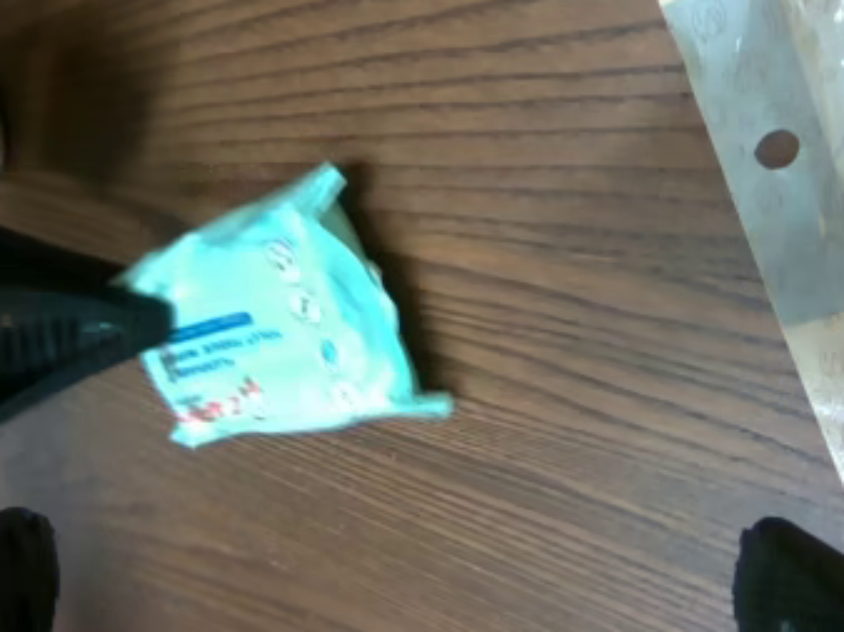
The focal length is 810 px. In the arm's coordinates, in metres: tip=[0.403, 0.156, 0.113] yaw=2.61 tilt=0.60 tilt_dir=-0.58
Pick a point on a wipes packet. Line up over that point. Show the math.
Wipes packet: pixel (283, 360)
Going straight down, the gripper lands at: (708, 242)
Error right in the image ≈ -0.117 m
Error up in the image ≈ -0.060 m
Image right, in the arm's axes = (cos(yaw), sin(yaw)) = (cos(2.61), sin(2.61)) = (-0.862, 0.507)
Image up, in the arm's axes = (-sin(yaw), cos(yaw)) = (-0.507, -0.862)
Move = error right × image right + error up × image up = -0.117 × (-0.862, 0.507) + (-0.060) × (-0.507, -0.862) = (0.131, -0.008) m
New position = tip + move = (0.403, 0.156) + (0.131, -0.008) = (0.534, 0.148) m
Length of the move = √(0.131² + (-0.008)²) = 0.131 m
Lined up to begin with (within 0.02 m)? 0.131 ≥ 0.02, so no
